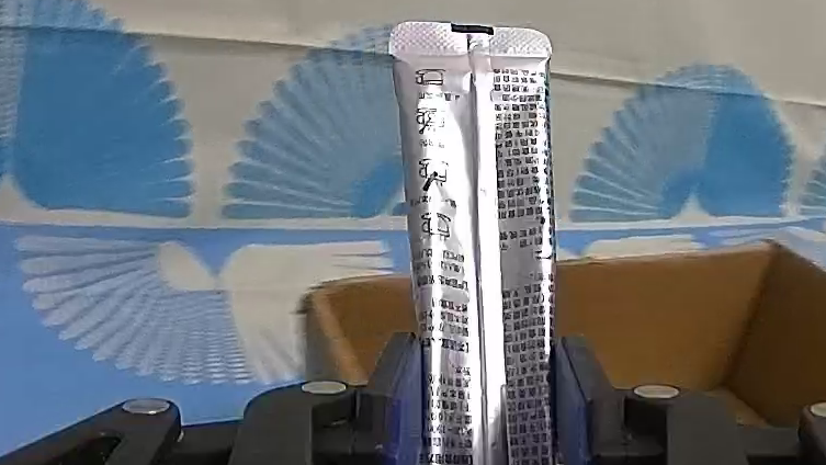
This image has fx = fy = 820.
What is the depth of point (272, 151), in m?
0.578
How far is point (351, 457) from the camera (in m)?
0.095
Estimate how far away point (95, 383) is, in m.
0.425
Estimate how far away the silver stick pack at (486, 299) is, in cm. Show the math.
Physical size ≈ 2.7 cm
Endpoints: (414, 302), (553, 297)
Size in pixels = √((553 - 414)² + (302 - 297)²) = 139 px
Distance = focal length · physical size / size in pixels = 820 · 2.7 / 139 = 15.9 cm
